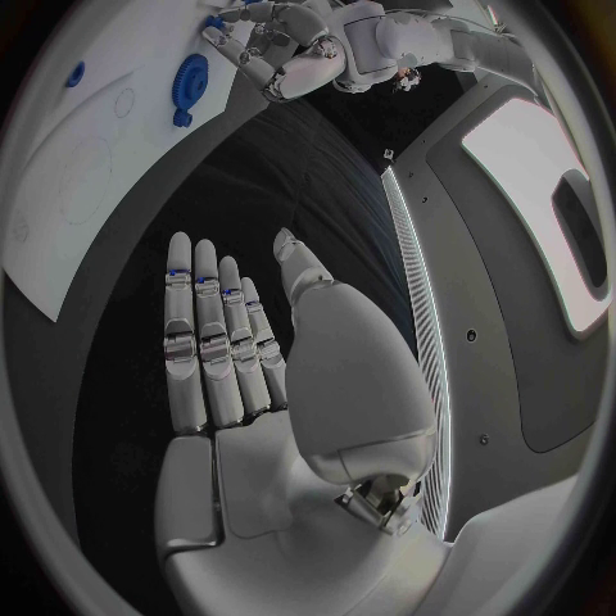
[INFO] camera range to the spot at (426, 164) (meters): 1.68
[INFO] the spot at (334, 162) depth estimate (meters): 1.42
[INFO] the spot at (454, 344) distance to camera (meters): 1.14
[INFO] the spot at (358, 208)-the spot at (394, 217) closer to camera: spot at (358, 208)
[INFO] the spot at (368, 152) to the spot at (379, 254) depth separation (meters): 0.84
